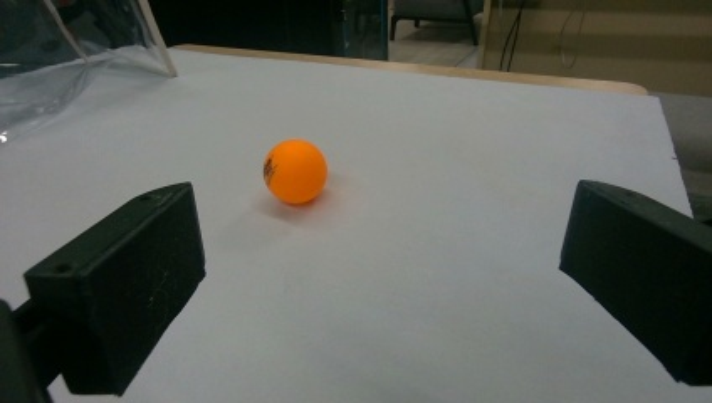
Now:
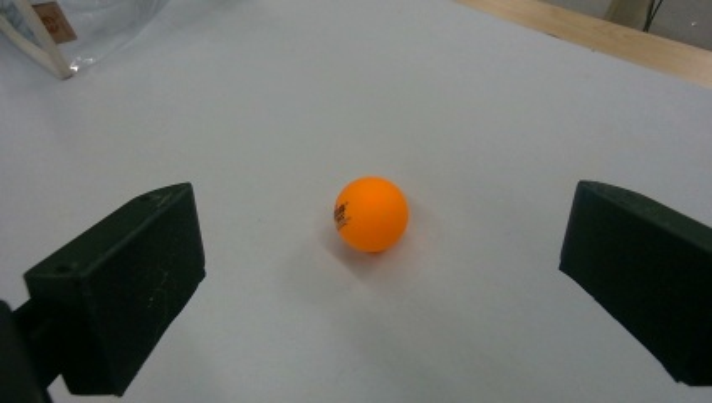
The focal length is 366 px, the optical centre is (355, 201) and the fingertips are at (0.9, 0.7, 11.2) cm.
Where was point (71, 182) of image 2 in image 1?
out of view
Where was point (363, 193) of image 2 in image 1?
[286, 149]
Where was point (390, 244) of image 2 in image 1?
[316, 194]
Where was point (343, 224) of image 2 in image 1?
[272, 173]
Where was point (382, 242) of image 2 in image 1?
[307, 189]
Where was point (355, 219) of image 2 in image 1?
[281, 165]
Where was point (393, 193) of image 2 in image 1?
[312, 149]
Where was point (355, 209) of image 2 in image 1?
[280, 158]
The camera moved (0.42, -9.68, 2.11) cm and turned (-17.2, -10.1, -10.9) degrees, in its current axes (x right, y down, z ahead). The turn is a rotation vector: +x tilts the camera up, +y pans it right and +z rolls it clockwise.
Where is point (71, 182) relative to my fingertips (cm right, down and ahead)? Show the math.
In image 1: out of view, so can't triangulate
Depth by eye ≈ 25.0 cm
Right of the camera ≈ -19.6 cm
Down from the camera ≈ -1.3 cm
From the fingertips = (right, down, depth) - fingertips = (-19.6, -1.3, 25.0) - (0.9, 0.7, 11.2) = (-20.5, -2.0, 13.8) cm
Between the fingers? no
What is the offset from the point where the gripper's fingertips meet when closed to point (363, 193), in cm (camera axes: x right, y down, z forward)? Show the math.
In image 1: (286, 149)
Lens distortion: small
Corrected for the turn = (286, 149) rotated by (17.2, 10.1, 10.9) degrees = (371, 23)
Shift in y = 23 - 193 = -170 px
Pixels from centre = 23 - 201 = -178 px
Depth = (focal length · move down - pixels from centre · move ahead) / shift = (366 · (-9.68) - (-178) · 2.11) / (-170) = (-3542.88 - (-375.58)) / (-170) = -3167.3 / (-170) = 18.6 cm
Right of the camera = (x - centre x) · depth / focal length = (363 - 355) · 18.6 / 366 = 0.4 cm
Down from the camera = (y - centre y) · depth / focal length = (193 - 201) · 18.6 / 366 = -0.4 cm
From the fingertips = (right, down, depth) - fingertips = (0.4, -0.4, 18.6) - (0.9, 0.7, 11.2) = (-0.5, -1.1, 7.4) cm
Between the fingers? no
